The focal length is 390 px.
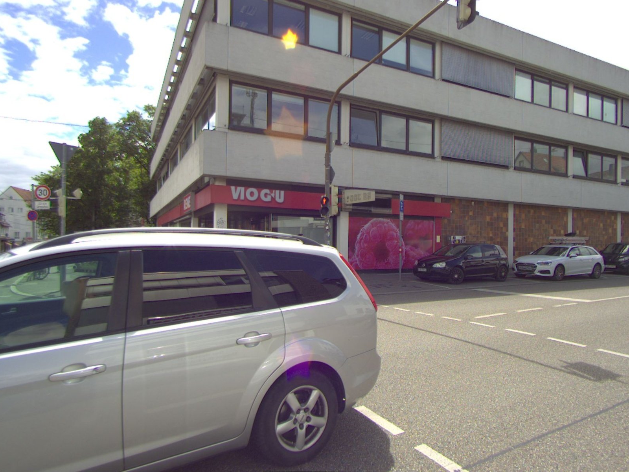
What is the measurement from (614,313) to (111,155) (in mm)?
43339

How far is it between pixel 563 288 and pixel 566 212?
13.5 meters

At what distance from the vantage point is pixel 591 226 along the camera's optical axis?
81.5 feet

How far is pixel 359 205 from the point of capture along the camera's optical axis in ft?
53.9

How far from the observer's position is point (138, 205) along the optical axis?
191 ft

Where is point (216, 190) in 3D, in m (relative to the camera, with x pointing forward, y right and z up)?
(13.65, -3.47, 1.54)

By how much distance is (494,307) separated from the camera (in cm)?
876

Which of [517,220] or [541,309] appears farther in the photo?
[517,220]

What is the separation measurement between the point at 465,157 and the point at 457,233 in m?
3.77

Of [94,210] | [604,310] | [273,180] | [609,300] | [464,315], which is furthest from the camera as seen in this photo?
[94,210]

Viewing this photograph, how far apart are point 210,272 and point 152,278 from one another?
1.36ft

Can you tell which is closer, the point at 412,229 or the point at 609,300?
the point at 609,300

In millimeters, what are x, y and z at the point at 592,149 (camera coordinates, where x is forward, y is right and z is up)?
(25109, 17708, 5321)

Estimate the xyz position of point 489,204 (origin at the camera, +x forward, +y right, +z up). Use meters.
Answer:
(20.60, 9.17, 1.58)

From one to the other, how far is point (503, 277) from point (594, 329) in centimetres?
941

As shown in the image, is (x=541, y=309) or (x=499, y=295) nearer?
(x=541, y=309)

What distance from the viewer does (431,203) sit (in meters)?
18.4

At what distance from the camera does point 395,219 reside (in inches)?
704

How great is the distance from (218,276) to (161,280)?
40 cm

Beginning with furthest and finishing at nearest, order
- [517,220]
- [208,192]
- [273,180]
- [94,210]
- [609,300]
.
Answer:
[94,210] → [517,220] → [273,180] → [208,192] → [609,300]

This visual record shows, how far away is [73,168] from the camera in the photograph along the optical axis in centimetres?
3724

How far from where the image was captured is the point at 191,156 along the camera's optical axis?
587 inches

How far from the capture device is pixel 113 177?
140ft
